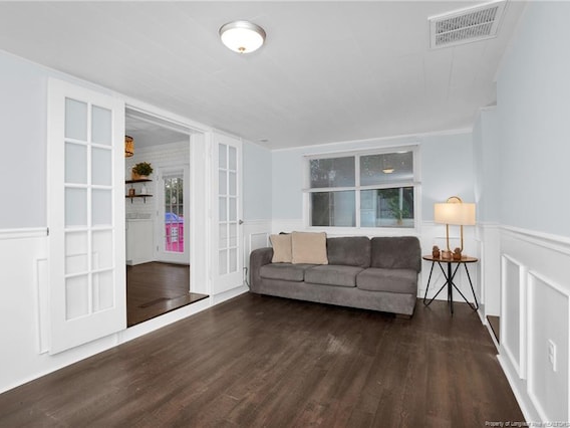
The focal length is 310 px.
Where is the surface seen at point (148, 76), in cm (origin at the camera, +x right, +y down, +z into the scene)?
(-115, -114, 250)

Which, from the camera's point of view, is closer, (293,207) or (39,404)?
(39,404)

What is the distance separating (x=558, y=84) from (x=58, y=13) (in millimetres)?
2563

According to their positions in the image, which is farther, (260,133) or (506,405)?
(260,133)

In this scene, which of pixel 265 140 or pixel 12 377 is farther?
pixel 265 140

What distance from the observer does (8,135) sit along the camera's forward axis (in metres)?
2.06

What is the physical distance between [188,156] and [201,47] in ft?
14.7

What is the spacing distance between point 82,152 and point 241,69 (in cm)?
149

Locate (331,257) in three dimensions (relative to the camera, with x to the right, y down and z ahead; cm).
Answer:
(67, 63, 447)

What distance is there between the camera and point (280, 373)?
233cm

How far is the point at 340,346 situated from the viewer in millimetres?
2820

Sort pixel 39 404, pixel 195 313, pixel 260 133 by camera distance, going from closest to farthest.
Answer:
pixel 39 404
pixel 195 313
pixel 260 133

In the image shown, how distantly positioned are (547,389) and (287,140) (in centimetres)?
400

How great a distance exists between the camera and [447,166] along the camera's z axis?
4.33 m

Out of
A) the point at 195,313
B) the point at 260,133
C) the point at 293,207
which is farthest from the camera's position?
the point at 293,207

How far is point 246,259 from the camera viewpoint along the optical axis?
4.70 m

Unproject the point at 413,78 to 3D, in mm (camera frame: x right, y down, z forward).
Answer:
(1100, -1157, 2670)

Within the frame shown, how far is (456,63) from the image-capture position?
7.98 ft

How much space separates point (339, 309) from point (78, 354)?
9.11ft

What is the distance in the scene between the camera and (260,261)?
4449 mm

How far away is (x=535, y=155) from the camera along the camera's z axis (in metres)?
1.70

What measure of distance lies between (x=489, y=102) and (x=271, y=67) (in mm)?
2371

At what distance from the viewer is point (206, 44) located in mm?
2047
